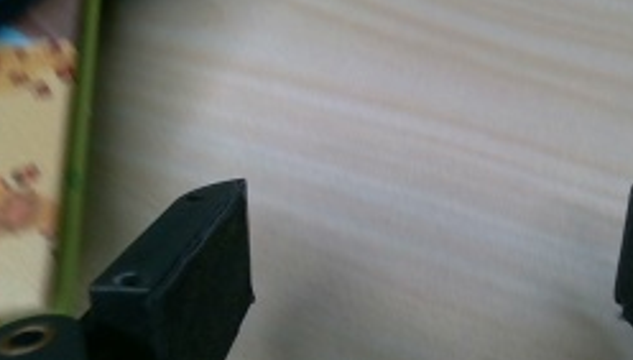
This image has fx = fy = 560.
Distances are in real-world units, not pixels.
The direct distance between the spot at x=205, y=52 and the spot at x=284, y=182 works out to 1.9 in.
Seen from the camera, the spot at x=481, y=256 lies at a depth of 4.4 in.
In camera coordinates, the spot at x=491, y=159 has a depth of 4.9 in.
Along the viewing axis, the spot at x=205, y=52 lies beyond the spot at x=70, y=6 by 1.1 in.
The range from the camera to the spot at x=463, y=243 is 4.5 in.
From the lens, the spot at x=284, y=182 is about 5.0 in away.
